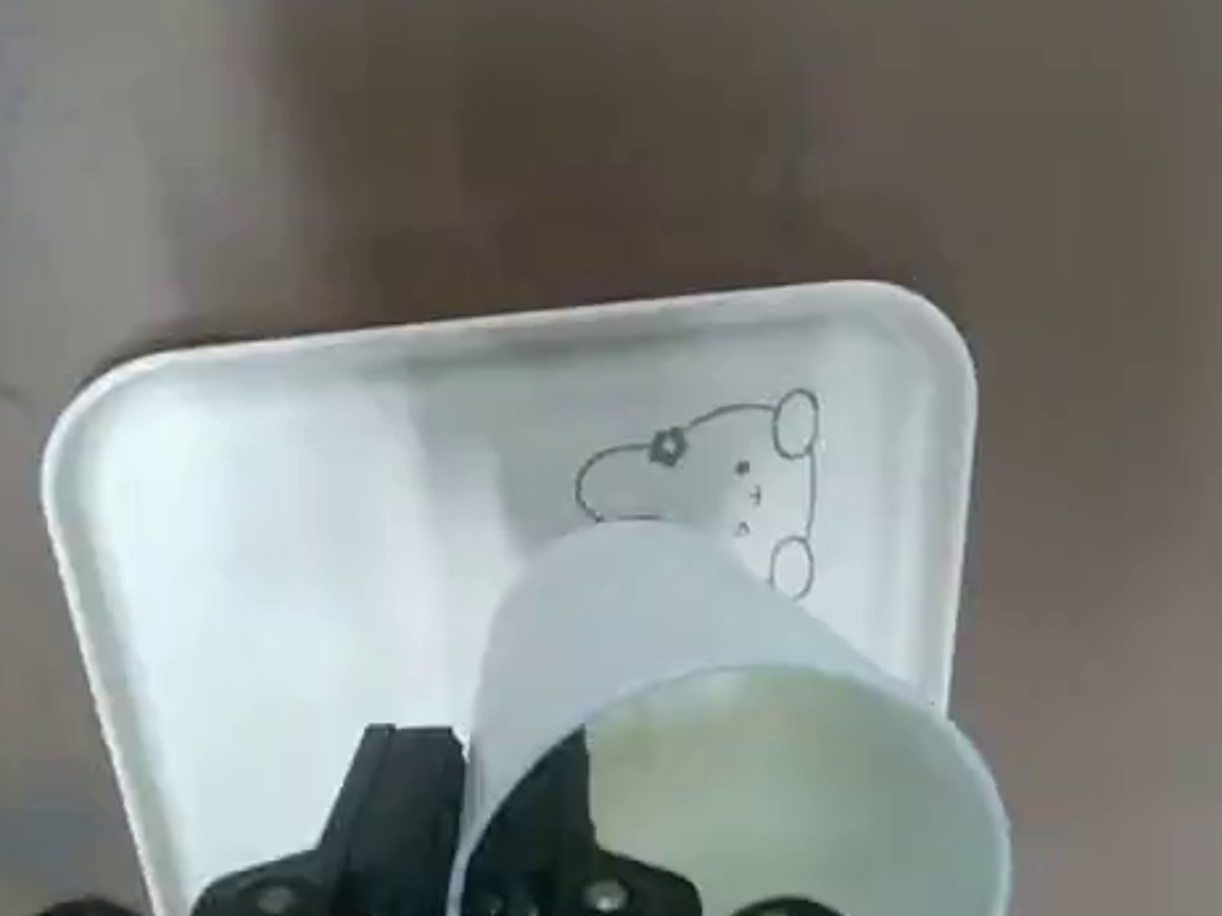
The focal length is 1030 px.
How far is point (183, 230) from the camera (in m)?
0.22
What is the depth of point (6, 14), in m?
0.20
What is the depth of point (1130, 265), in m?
0.26
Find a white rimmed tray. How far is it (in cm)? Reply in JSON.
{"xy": [296, 526], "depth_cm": 24.8}
